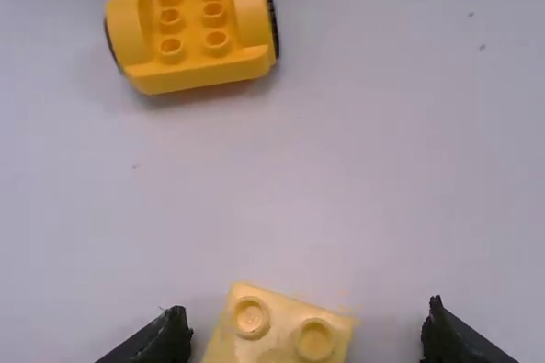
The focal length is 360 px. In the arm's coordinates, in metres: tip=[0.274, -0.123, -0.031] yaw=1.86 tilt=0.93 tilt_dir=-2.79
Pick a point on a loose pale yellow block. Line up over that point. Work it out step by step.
Loose pale yellow block: at (271, 355)
Going straight down, the gripper lands at: (303, 327)
Offset right in the image ≈ -0.006 m
Offset up in the image ≈ -0.007 m
Image right, in the arm's axes = (cos(yaw), sin(yaw)) = (cos(1.86), sin(1.86)) = (-0.285, 0.958)
Image up, in the arm's axes = (-sin(yaw), cos(yaw)) = (-0.958, -0.285)
Move = offset right * image right + offset up * image up = -0.006 * (-0.285, 0.958) + (-0.007) * (-0.958, -0.285) = (0.008, -0.004) m
Target = tip + move = (0.274, -0.123) + (0.008, -0.004) = (0.282, -0.127) m
Length of the move = sqrt(0.008^2 + (-0.004)^2) = 0.009 m
Lined up already (within 0.02 m)? 0.009 < 0.02, so yes
